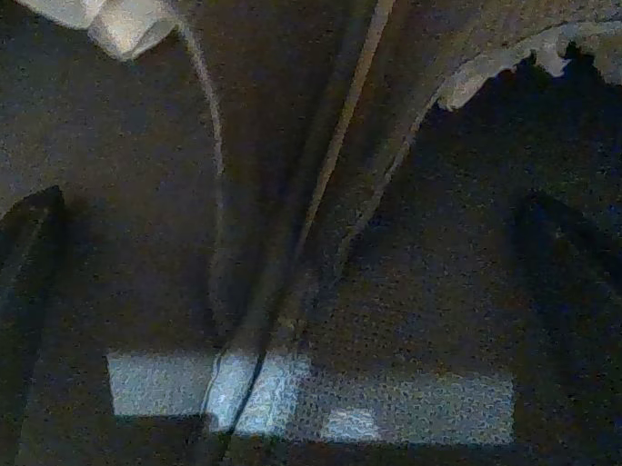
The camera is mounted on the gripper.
please estimate depth for pixel [374, 42]
I need it in millimeters. Answer in JSON.
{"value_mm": 105}
What's the distance from my viewpoint to pixel [346, 92]? I need it in millimeters. Answer in JSON.
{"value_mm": 104}
the depth at pixel [145, 98]? I need it in millimeters. Answer in JSON.
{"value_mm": 99}
How far from pixel [346, 92] is pixel [385, 7]? I need it in millimeters. Answer in JSON.
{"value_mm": 17}
Does pixel [69, 44] lie beyond 50 mm of the camera? Answer in JSON.
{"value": true}
How far off is pixel [385, 7] from whoever took this picture? I need it in millimeters. Answer in JSON.
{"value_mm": 106}
Measure how far pixel [145, 98] and pixel [69, 44] are from each other. I need it in millimeters. Answer in JSON.
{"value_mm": 19}
